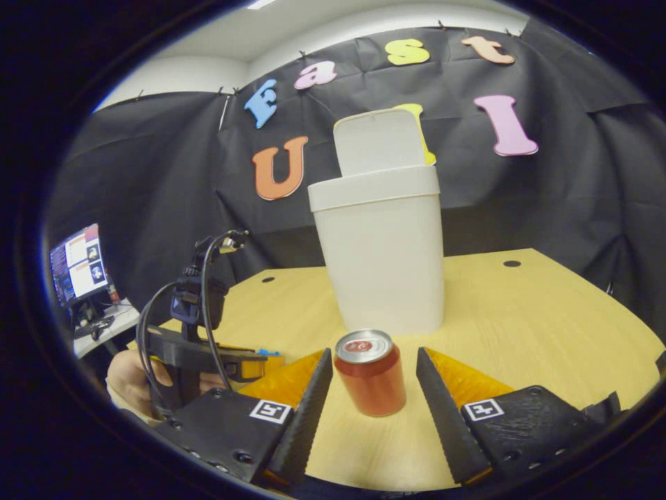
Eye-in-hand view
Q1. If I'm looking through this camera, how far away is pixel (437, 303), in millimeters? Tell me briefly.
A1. Maybe 320 millimeters.

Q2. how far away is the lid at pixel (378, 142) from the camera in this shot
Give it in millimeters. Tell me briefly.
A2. That's 430 millimeters.

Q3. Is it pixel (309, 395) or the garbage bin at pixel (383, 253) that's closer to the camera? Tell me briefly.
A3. Pixel (309, 395), by the look of it.

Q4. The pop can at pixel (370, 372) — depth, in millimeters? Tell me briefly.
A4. Maybe 159 millimeters.

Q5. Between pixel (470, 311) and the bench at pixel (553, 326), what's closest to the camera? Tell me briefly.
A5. The bench at pixel (553, 326) is nearer.

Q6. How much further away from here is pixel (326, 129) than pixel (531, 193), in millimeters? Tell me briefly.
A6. 309 millimeters behind.

